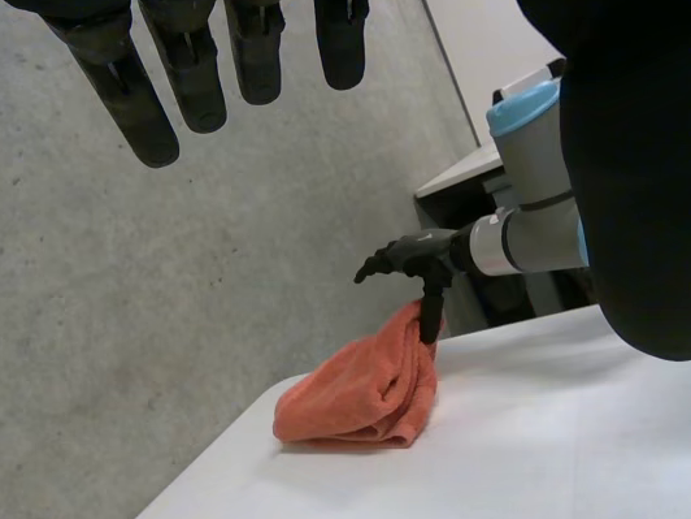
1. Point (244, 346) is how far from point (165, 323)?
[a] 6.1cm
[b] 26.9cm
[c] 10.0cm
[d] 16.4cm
d
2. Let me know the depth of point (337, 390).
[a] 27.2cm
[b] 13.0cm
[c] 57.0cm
c
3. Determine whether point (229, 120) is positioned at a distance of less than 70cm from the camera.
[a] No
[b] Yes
a
